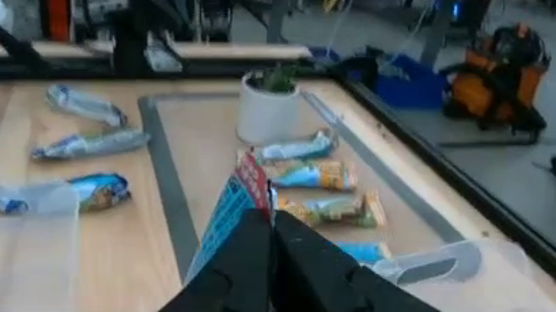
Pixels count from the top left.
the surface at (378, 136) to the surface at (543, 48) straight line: 249 cm
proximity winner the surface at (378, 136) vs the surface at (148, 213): the surface at (148, 213)
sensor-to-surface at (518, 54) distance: 260 cm
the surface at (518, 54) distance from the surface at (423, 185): 241 cm
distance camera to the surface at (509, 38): 265 cm
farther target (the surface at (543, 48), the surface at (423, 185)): the surface at (543, 48)
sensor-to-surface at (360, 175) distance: 55 cm
